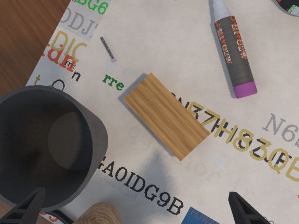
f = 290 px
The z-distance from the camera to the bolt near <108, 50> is twenty-seven centimetres.
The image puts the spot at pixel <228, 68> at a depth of twenty-five centimetres.
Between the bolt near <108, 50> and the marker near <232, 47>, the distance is eleven centimetres.
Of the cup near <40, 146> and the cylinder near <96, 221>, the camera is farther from the cup.
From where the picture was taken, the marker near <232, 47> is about twenty-five centimetres away.
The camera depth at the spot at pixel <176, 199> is twenty-seven centimetres.
